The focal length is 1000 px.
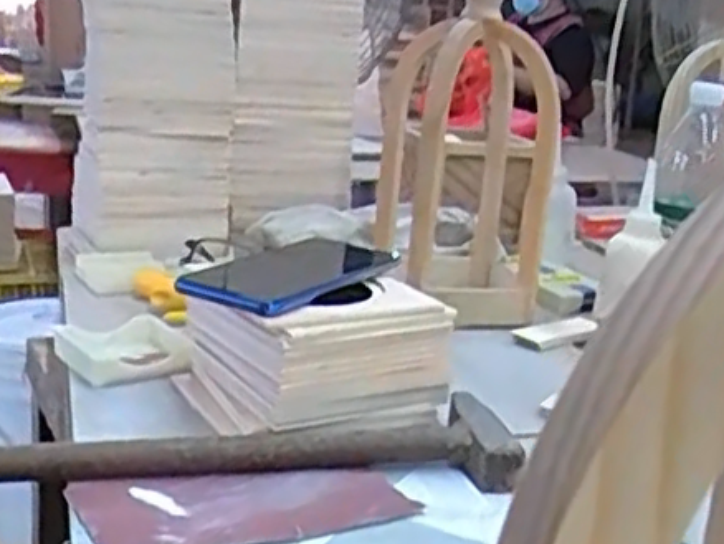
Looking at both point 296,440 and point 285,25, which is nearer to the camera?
point 296,440

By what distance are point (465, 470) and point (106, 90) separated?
549 mm

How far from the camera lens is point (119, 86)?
36.50 inches

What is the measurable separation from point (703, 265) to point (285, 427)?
0.475 m

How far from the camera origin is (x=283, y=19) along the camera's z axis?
953mm

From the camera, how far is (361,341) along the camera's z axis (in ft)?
1.975

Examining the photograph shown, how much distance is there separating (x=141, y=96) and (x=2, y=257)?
5.231 feet

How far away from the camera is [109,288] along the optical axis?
0.862 metres

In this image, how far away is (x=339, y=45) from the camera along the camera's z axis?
977 millimetres

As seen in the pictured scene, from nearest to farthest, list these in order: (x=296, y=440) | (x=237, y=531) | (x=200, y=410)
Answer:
(x=237, y=531), (x=296, y=440), (x=200, y=410)

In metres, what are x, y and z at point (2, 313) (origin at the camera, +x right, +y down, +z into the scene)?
(-0.651, 0.075, 1.836)

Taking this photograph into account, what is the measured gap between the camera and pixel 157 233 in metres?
0.911

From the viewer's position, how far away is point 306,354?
22.38 inches

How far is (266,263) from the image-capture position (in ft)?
3.079

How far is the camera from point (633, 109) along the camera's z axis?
2.087 meters

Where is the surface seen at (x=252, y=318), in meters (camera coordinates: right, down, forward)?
(-0.063, 0.027, 0.581)

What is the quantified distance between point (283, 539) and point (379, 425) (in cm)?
11.6

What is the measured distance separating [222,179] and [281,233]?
84 mm

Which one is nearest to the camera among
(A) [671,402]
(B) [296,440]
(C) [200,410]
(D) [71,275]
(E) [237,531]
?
(A) [671,402]

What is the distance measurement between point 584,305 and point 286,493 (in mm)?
491

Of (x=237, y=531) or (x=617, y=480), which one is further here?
(x=237, y=531)

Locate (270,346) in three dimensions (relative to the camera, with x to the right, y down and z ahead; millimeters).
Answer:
(-52, 42, 570)

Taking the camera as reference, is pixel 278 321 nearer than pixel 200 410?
Yes
